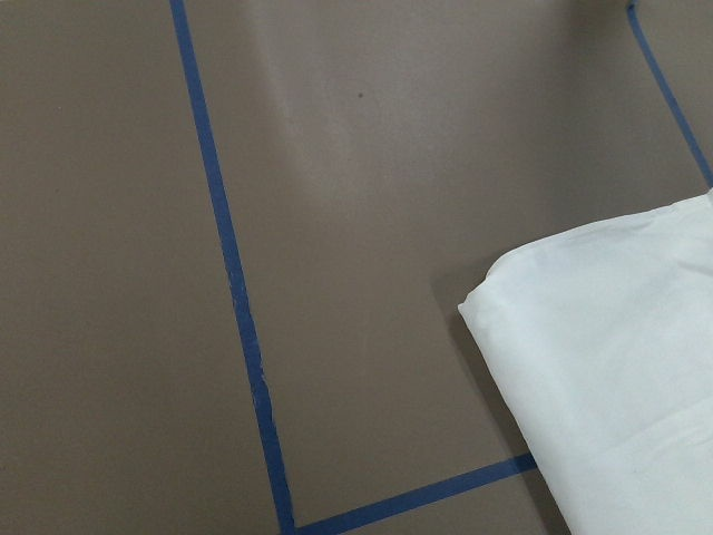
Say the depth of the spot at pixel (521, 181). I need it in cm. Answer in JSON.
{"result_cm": 40.0}
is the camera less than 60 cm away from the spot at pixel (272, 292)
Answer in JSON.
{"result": true}
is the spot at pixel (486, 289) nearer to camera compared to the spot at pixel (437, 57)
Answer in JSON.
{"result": true}
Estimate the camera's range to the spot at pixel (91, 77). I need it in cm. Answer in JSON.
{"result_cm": 36.6}
